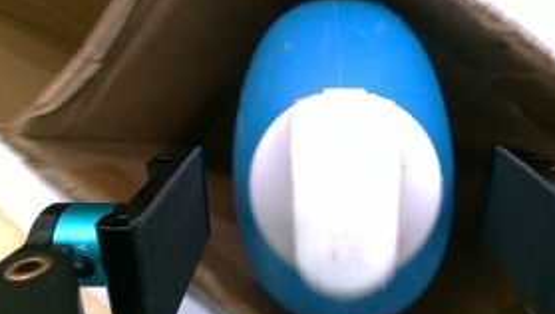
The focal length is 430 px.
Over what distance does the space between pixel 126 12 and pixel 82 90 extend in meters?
0.024

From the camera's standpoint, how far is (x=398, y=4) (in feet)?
0.347

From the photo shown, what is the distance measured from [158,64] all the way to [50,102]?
4.3 centimetres

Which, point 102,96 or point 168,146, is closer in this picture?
point 102,96

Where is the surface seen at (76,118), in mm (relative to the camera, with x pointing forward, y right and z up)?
(130, -58, 11)

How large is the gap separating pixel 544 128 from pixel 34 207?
31.0 centimetres

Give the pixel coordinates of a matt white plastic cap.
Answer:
(345, 185)

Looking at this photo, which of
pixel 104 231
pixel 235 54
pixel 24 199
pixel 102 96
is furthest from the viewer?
pixel 24 199

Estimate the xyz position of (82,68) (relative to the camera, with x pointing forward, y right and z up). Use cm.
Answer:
(11.5, -5.0, 2.3)

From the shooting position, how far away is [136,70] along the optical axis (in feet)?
0.464

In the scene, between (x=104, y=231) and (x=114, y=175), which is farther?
(x=114, y=175)

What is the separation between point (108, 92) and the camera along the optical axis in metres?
0.136

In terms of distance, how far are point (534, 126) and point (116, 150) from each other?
131 mm

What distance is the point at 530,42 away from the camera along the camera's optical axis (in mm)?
95

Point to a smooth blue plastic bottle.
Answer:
(345, 159)

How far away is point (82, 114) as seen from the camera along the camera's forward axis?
131mm

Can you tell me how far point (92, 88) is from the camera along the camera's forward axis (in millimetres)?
125

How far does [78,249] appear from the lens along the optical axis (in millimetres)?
76

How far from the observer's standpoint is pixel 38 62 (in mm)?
194
